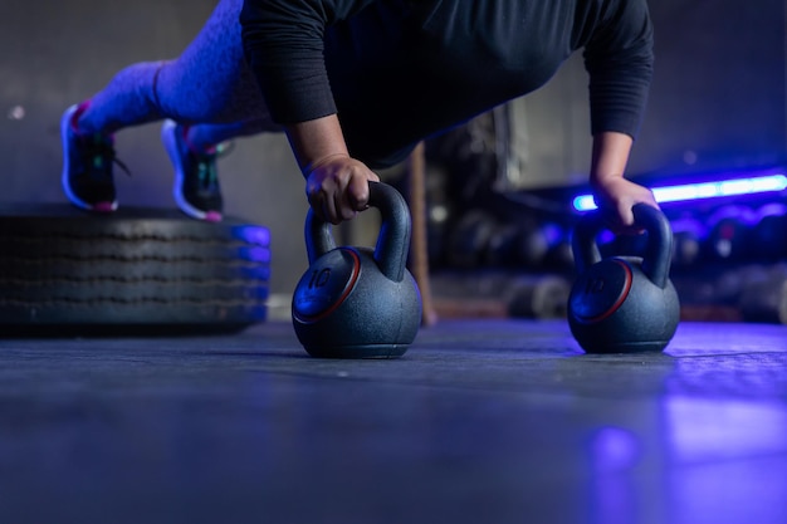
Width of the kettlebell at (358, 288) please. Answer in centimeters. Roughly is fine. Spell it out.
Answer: Seventeen centimetres.
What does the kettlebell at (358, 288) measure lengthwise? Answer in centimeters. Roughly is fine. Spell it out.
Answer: Twenty-five centimetres.
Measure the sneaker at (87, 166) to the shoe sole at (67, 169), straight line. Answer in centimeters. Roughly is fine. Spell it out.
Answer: Five centimetres.
